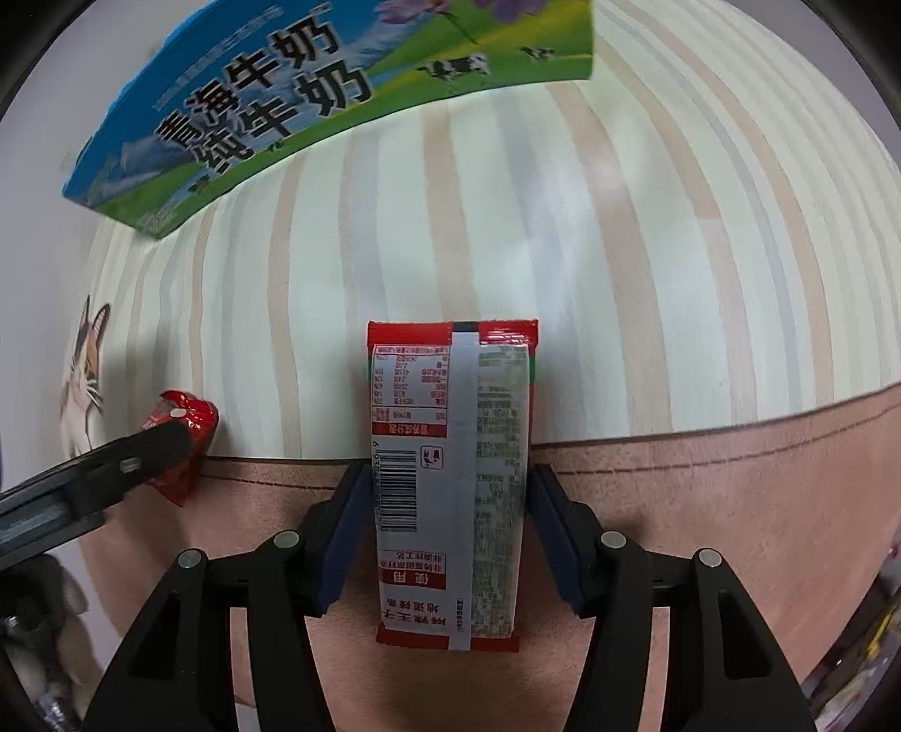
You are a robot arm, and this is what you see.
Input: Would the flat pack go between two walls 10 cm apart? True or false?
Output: true
